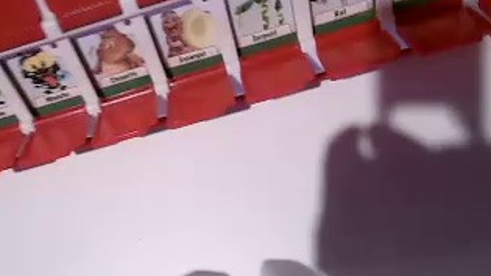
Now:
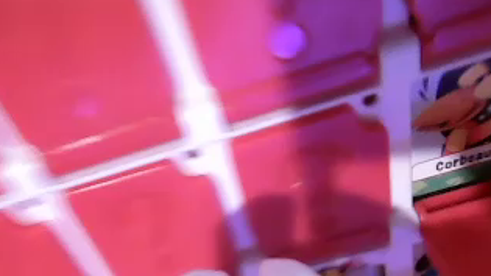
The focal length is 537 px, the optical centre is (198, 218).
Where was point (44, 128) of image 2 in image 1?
out of view
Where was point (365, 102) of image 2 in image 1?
out of view
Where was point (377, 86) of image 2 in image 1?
out of view
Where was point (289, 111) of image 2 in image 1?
out of view
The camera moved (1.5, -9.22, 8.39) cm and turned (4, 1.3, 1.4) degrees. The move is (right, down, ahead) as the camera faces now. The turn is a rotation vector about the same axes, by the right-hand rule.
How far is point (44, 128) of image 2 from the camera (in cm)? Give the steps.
Match in image 1: out of view, so can't triangulate
Estimated depth ≈ 8.5 cm
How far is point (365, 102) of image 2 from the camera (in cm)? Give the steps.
Match in image 1: out of view, so can't triangulate
Estimated depth ≈ 9.0 cm
